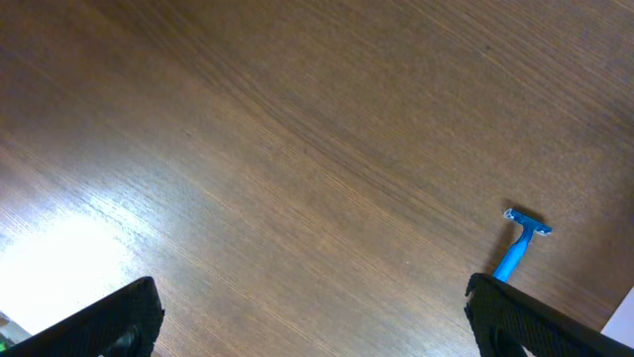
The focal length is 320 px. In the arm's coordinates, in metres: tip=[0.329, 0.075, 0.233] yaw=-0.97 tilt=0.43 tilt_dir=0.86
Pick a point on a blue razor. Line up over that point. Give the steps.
Blue razor: at (533, 227)
Spot straight below the gripper: (344, 202)
Gap right in the picture ≈ 0.183 m
Gap up in the picture ≈ -0.020 m
Picture right, in the arm's axes = (cos(yaw), sin(yaw)) = (cos(-0.97), sin(-0.97)) = (0.565, -0.825)
Picture up, in the arm's axes = (-sin(yaw), cos(yaw)) = (0.825, 0.565)
Move = gap right × picture right + gap up × picture up = 0.183 × (0.565, -0.825) + (-0.020) × (0.825, 0.565) = (0.087, -0.162) m
New position = tip + move = (0.329, 0.075) + (0.087, -0.162) = (0.416, -0.087) m
Length of the move = √(0.087² + (-0.162)²) = 0.184 m
Lined up to begin with (within 0.02 m)? 0.184 ≥ 0.02, so no
